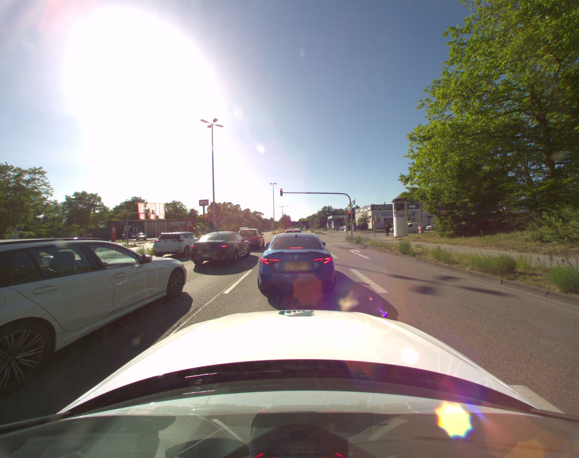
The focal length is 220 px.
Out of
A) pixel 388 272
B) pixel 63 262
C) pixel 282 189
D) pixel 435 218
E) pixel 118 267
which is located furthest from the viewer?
pixel 282 189

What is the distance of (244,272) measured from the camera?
7732 millimetres

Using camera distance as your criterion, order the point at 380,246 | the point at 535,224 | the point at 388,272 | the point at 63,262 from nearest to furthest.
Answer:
the point at 63,262 → the point at 388,272 → the point at 535,224 → the point at 380,246

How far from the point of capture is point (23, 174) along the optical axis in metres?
20.3

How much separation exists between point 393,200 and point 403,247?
520 inches

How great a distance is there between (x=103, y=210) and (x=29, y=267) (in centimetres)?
10027

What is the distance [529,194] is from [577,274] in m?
6.42

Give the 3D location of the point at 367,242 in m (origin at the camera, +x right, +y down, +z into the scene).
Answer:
(6.30, 1.26, 18.45)

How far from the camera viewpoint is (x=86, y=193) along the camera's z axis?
79.9m

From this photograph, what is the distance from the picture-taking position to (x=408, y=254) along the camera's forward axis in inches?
427

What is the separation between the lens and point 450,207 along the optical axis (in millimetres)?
14808

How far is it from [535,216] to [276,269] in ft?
42.2

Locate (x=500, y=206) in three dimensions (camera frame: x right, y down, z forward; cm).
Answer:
(1197, -118, 1254)

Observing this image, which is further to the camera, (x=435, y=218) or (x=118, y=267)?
(x=435, y=218)

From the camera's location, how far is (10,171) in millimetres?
20095

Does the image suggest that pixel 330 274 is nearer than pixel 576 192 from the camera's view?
Yes

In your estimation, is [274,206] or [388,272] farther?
[274,206]

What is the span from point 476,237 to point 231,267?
14.4 meters

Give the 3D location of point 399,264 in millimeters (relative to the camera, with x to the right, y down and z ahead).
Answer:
(4346, 1503, 8874)

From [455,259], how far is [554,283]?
3713 mm

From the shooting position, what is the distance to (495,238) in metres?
11.9

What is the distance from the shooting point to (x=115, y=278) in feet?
10.8

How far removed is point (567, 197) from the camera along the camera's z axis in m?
9.29
